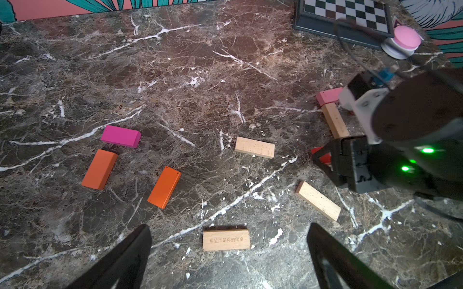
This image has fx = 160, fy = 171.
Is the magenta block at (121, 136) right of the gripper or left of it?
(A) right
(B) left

B

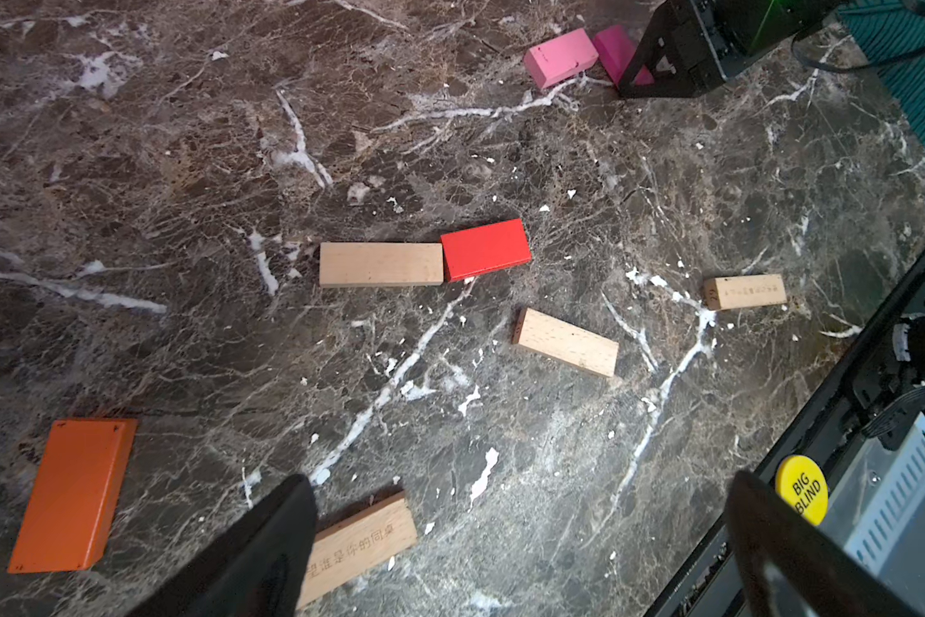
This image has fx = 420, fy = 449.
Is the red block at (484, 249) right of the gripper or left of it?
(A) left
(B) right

A

